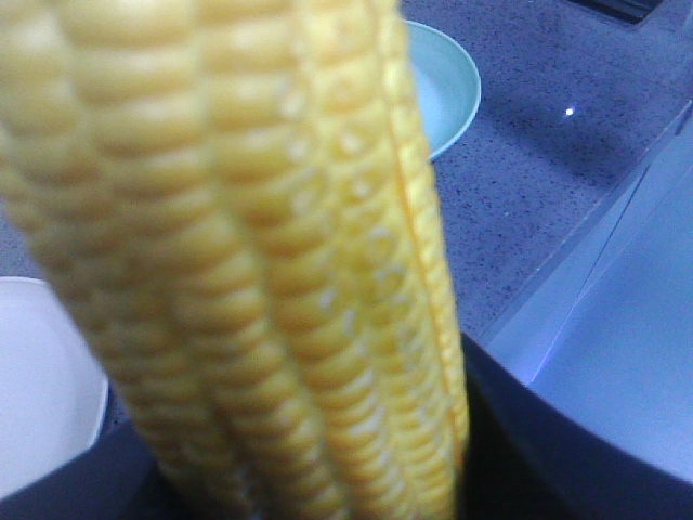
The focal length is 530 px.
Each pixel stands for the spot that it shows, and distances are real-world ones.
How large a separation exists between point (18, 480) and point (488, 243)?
12.77 inches

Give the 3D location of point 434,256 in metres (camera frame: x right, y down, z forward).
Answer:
(0.014, 0.002, 0.073)

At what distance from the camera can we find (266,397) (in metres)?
0.063

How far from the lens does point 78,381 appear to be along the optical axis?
33.2cm

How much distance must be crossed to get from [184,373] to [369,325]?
0.074ft

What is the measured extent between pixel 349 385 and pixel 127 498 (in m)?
0.030

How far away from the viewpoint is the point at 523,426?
3.03 inches

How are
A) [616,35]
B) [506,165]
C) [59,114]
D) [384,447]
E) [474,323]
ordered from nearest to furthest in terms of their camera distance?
[59,114]
[384,447]
[474,323]
[506,165]
[616,35]

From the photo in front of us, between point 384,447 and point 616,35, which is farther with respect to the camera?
point 616,35

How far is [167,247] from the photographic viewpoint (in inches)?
2.11

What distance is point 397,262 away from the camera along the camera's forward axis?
6.5cm

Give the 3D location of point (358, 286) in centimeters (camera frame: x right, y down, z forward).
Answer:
(0.3, 0.6, 6.2)

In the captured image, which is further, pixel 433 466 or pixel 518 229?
pixel 518 229

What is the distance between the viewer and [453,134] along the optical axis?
0.420 m

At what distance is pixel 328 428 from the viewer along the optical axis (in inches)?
2.63

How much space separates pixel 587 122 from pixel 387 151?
435mm

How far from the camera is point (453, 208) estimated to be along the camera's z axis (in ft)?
1.296

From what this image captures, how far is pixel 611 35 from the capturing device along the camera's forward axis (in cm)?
50.1

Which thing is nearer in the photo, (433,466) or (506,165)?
(433,466)

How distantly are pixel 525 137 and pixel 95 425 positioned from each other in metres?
0.370

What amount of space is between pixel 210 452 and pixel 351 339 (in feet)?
0.079

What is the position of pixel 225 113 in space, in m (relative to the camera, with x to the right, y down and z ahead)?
(-0.010, -0.012, 0.050)

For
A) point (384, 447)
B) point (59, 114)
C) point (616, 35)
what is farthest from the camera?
point (616, 35)
